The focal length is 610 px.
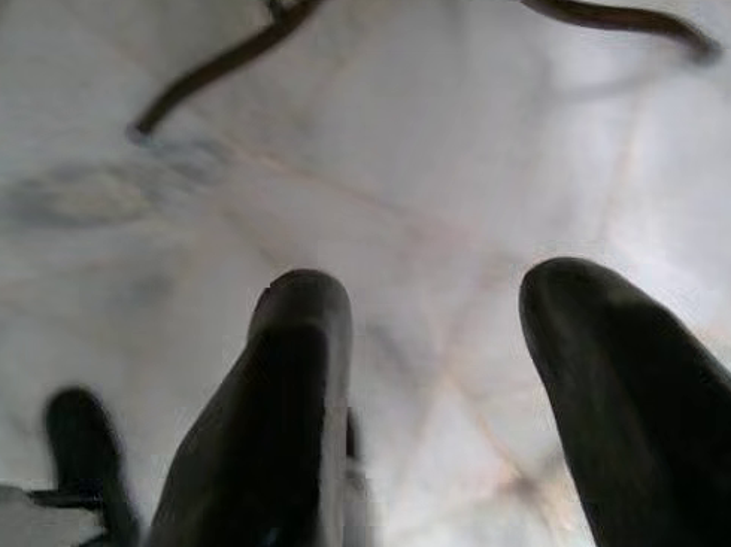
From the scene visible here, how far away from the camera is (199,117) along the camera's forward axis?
0.668 meters

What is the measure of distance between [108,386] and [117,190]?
0.217 m

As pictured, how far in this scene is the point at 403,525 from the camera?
627 millimetres

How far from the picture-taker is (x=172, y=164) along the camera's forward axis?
663 millimetres

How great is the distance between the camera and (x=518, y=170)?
0.646 metres

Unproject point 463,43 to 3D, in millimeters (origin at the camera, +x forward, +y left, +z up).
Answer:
(657, -109, 256)

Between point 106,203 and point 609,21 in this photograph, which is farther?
point 106,203

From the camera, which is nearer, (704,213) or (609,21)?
(609,21)

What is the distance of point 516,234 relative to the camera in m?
0.641

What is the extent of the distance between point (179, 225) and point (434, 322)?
298 mm

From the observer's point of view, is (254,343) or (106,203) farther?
(106,203)

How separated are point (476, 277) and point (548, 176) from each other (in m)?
0.136

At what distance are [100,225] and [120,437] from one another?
0.232 meters

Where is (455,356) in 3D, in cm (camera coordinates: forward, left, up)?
(63.4, -9.5, -8.8)

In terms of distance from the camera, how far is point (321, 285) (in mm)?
91

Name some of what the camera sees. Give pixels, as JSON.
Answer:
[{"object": "pale marble floor", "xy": [67, 173]}]

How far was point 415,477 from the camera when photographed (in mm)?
629

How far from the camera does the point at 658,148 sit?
643 millimetres
